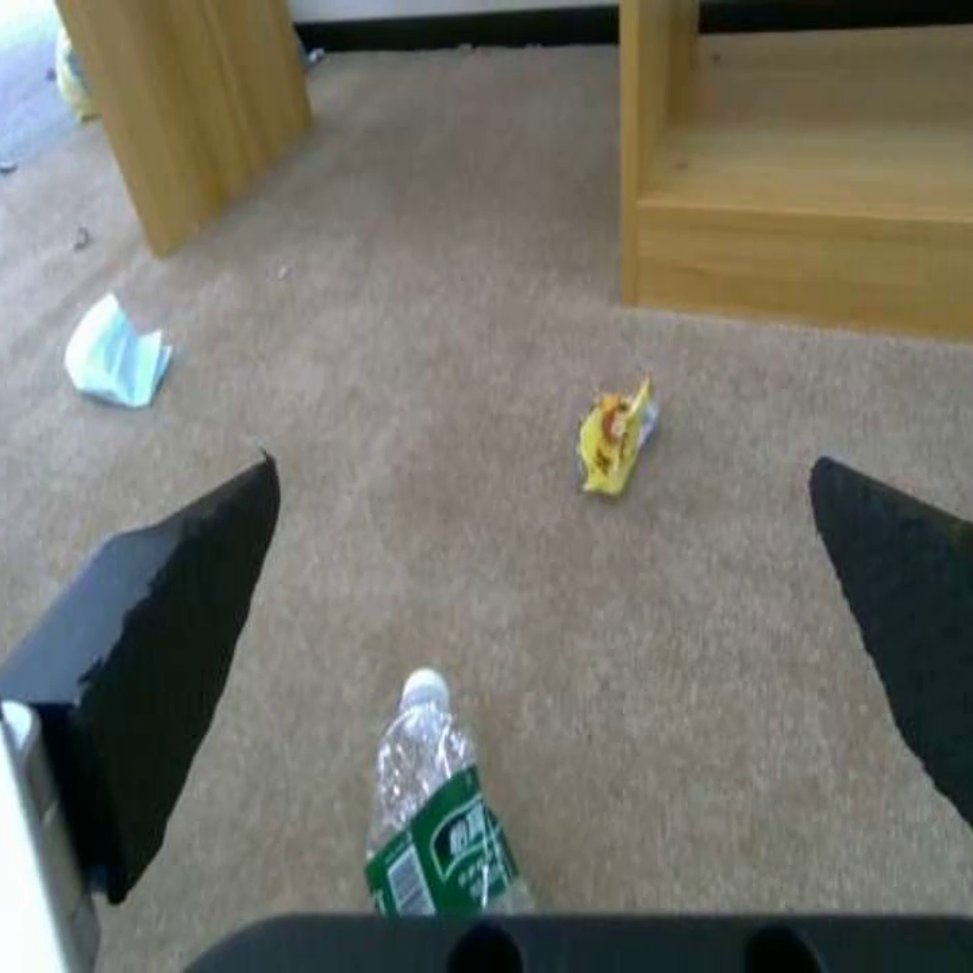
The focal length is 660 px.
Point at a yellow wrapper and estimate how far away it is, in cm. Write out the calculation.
Position in the image: (614, 439)
Endpoints: (586, 491), (633, 392)
Size in pixels = sqrt((633 - 586)**2 + (491 - 392)**2) = 110 px
True size ~ 8.9 cm
Depth = focal length * true size / size in pixels = 660 * 8.9 / 110 = 53.4 cm
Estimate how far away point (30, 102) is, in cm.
153.6
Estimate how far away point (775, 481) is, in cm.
52.2
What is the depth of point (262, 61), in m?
1.063
